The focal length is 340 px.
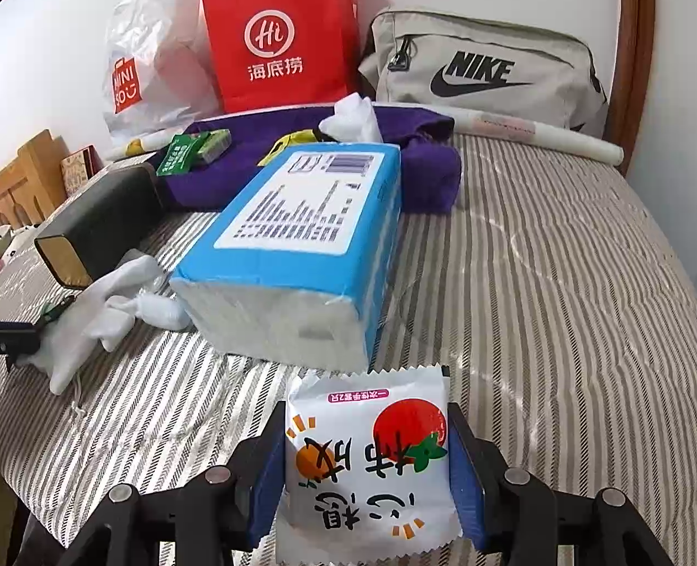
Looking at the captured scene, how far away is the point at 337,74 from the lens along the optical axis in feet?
1.492

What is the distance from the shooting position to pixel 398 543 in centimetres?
8.0

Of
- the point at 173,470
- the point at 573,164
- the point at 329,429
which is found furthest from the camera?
the point at 573,164

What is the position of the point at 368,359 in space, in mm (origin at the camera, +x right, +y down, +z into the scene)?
(9, 34, 150)

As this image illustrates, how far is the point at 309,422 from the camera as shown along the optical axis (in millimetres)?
95

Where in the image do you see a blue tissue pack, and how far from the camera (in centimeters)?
(300,247), 14.0 centimeters

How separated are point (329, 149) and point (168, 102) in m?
0.450

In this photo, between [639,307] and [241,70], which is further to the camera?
[241,70]

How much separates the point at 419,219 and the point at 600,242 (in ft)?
0.523

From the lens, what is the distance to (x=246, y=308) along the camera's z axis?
0.139 meters

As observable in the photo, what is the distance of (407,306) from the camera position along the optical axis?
0.192 m

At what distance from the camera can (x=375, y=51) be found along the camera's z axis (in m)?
0.450

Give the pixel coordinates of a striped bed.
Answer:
(554, 291)

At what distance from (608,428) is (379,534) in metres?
0.128

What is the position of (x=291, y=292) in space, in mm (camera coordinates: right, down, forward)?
(-21, 4, 126)

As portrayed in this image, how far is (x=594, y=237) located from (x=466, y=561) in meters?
0.266

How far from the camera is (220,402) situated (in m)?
0.155

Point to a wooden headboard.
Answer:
(10, 183)

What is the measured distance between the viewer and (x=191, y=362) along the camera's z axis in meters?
0.175

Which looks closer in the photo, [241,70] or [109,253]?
[109,253]
